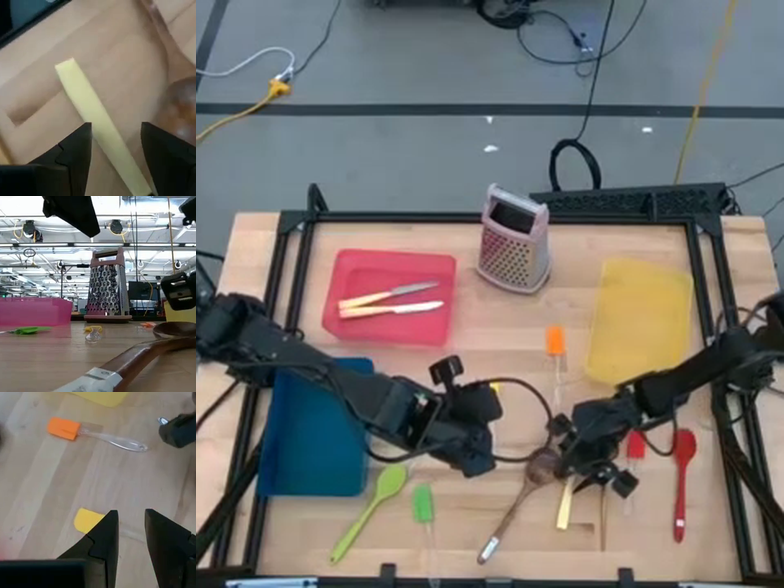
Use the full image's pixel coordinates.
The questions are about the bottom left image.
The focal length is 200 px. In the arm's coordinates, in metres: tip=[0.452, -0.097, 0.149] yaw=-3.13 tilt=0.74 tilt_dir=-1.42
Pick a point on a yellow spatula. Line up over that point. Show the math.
Yellow spatula: pixel (88, 519)
Where the gripper would land: (135, 542)
Error right in the picture ≈ -0.062 m
Error up in the picture ≈ 0.030 m
Picture right, in the arm's axes = (cos(yaw), sin(yaw)) = (cos(-3.13), sin(-3.13)) = (-1.000, -0.012)
Picture up, in the arm's axes = (-sin(yaw), cos(yaw)) = (0.012, -1.000)
Move = error right × picture right + error up × picture up = -0.062 × (-1.000, -0.012) + 0.030 × (0.012, -1.000) = (0.062, -0.029) m
New position = tip + move = (0.452, -0.097) + (0.062, -0.029) = (0.514, -0.126) m
Length of the move = √(0.062² + (-0.029)²) = 0.068 m
Already lined up (within 0.02 m)? 0.068 ≥ 0.02, so no
